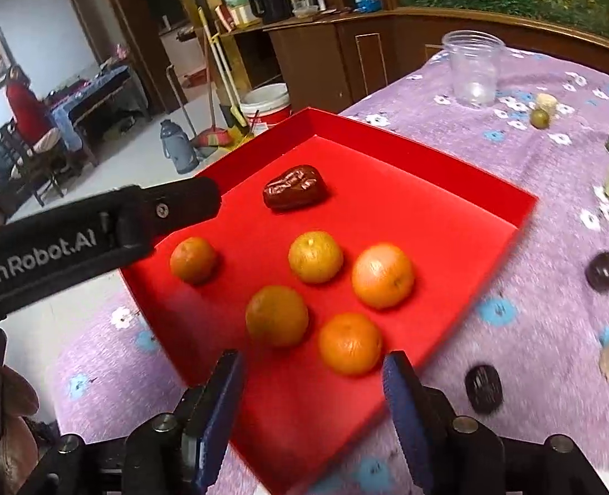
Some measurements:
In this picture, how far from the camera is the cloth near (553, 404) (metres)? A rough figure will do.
0.13 m.
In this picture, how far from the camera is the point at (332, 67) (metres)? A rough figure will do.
1.39 m.
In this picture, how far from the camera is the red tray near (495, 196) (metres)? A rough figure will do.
0.22 m.
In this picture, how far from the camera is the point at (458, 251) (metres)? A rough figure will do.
0.21 m.
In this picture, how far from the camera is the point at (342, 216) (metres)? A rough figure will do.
0.26 m.
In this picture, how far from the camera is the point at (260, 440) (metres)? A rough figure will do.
0.16 m.
